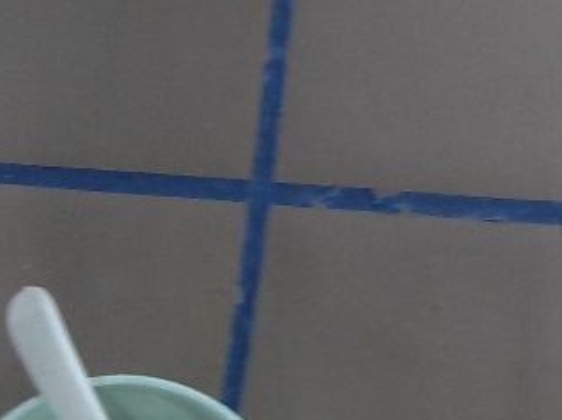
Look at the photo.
A string stretched from the spot at pixel (348, 261) to the spot at pixel (483, 183) would measure 61 mm.
Measured in 3D, the distance from the spot at pixel (197, 0) to the spot at pixel (257, 153) is 75 mm.
From where the picture was taken, the spot at pixel (197, 0) is about 364 mm away.
